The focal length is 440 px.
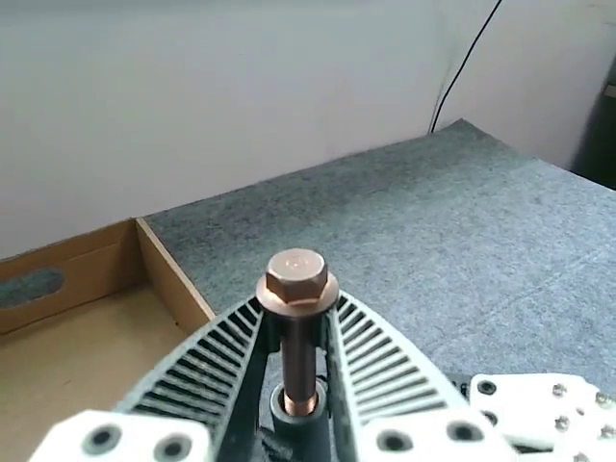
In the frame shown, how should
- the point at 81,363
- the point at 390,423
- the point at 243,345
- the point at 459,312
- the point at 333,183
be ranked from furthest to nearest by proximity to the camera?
the point at 333,183, the point at 459,312, the point at 81,363, the point at 243,345, the point at 390,423

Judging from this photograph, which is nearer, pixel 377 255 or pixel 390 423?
pixel 390 423

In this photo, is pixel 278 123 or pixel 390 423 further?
pixel 278 123

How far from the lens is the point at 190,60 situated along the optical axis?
42.4 centimetres

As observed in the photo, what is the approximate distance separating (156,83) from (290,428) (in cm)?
36.9

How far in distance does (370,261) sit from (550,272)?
17.7 cm

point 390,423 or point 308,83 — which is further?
point 308,83

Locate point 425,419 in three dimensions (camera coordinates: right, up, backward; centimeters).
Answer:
(2.1, -3.3, -7.4)

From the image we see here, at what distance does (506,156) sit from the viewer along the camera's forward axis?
63.5 centimetres

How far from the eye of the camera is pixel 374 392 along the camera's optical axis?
8.3 centimetres

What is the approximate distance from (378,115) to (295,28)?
0.188m

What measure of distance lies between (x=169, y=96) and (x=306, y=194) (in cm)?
17.9

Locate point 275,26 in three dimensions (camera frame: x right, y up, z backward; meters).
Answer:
(-0.027, 0.206, -0.453)

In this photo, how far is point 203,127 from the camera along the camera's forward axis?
472 mm

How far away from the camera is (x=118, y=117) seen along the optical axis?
413mm

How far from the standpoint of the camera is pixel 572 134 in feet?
3.180

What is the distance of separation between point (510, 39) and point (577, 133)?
1.403 ft

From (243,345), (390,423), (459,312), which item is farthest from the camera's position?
(459,312)

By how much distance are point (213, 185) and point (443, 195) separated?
0.276 metres

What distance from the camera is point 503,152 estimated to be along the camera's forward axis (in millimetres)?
643

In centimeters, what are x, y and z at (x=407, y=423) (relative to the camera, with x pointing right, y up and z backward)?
(1.8, -3.3, -7.2)

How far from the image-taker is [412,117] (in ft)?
2.126

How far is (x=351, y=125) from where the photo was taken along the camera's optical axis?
0.587 m
